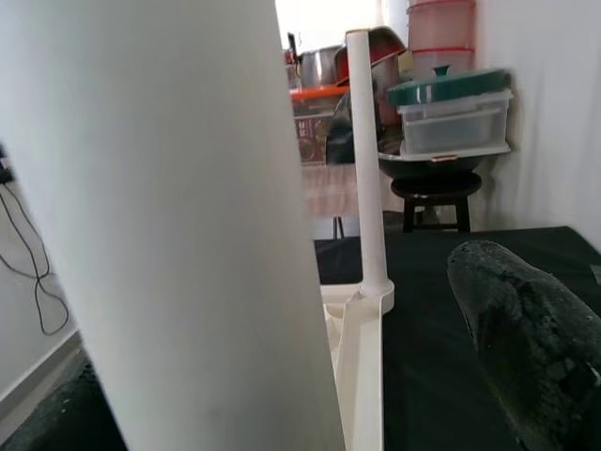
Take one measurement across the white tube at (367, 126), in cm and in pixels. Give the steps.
Physical size ≈ 34.4 cm
Opposite edges: (362, 30), (377, 295)
Size in pixels = sqrt((377 - 362)^2 + (295 - 30)^2) = 265 px
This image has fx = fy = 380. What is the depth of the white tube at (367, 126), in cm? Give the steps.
Distance = focal length * physical size / size in pixels = 380 * 34.4 / 265 = 49.3 cm
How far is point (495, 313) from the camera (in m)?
0.073
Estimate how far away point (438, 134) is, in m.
0.995
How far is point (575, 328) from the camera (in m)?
0.060
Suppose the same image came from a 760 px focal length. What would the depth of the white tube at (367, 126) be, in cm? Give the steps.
Distance = focal length * physical size / size in pixels = 760 * 34.4 / 265 = 98.7 cm
